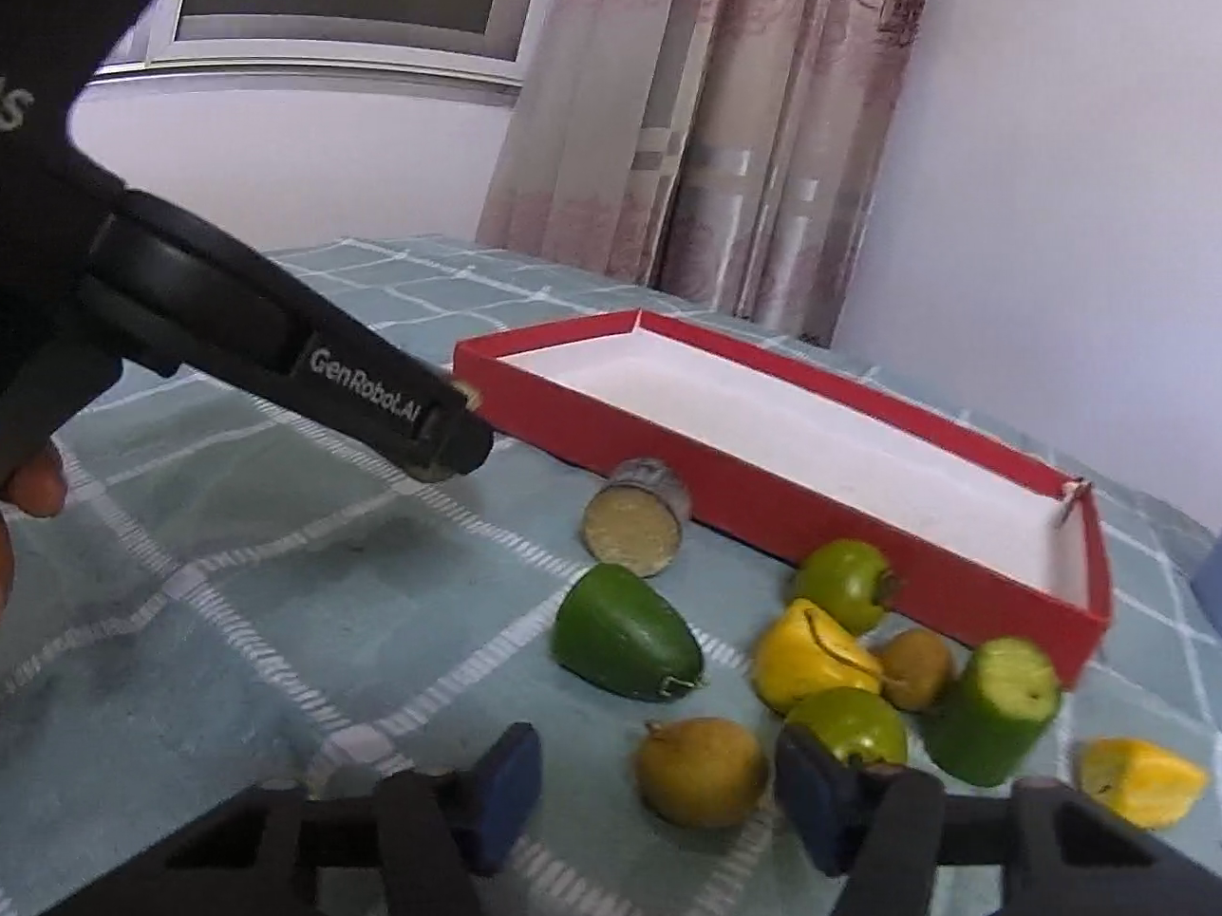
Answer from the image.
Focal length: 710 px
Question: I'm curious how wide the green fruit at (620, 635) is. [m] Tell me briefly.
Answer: The width of the green fruit at (620, 635) is 0.030m.

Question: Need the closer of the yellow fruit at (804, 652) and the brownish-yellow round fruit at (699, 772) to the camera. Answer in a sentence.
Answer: Comparing how far the yellow fruit at (804, 652) and the brownish-yellow round fruit at (699, 772) are from the camera, the nearer is the brownish-yellow round fruit.

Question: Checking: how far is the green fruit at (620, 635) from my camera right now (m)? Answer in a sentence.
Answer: Seen from the camera, the green fruit at (620, 635) lies at a depth of 0.191m.

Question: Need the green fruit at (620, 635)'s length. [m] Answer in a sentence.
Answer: From one end to the other, the green fruit at (620, 635) is roughly 0.043m.

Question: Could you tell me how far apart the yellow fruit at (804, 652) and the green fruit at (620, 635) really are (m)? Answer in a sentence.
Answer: The distance separating the yellow fruit at (804, 652) and the green fruit at (620, 635) is roughly 0.054m.

